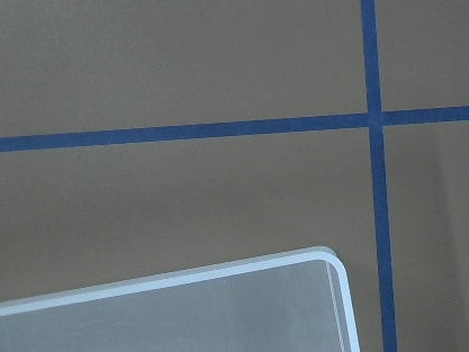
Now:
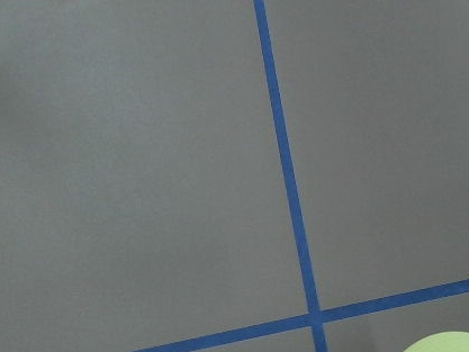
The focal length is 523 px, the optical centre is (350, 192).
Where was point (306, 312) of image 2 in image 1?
[365, 111]
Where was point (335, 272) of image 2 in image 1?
[405, 69]
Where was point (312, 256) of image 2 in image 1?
[379, 46]
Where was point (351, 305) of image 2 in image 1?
[418, 109]
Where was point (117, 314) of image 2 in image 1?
[131, 80]
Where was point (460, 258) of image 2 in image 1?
out of view
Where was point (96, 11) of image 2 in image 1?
out of view
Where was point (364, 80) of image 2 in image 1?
out of view
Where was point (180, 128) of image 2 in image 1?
out of view
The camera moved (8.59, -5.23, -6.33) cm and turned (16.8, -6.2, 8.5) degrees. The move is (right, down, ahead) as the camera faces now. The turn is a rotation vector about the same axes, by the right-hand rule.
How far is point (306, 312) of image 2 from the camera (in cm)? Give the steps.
In image 1: (365, 111)
Lens distortion: small
With the camera's turn undone = (365, 111) rotated by (-16.8, 6.2, -8.5) degrees = (421, 259)
Disparity in x = 421 - 306 = 115 px
Pixels from centre = 421 - 350 = 71 px
Depth = (focal length · move right - pixels from centre · move ahead) / disparity = (523 · 8.59 - 71 · (-6.33)) / 115 = (4492.57 - (-449.43)) / 115 = 4942 / 115 = 43.0 cm
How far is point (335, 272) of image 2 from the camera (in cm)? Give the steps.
In image 1: (405, 69)
Lens distortion: small
With the camera's turn undone = (405, 69) rotated by (-16.8, 6.2, -8.5) degrees = (454, 213)
Disparity in x = 454 - 335 = 119 px
Pixels from centre = 454 - 350 = 104 px
Depth = (focal length · move right - pixels from centre · move ahead) / disparity = (523 · 8.59 - 104 · (-6.33)) / 119 = (4492.57 - (-658.32)) / 119 = 5150.89 / 119 = 43.3 cm
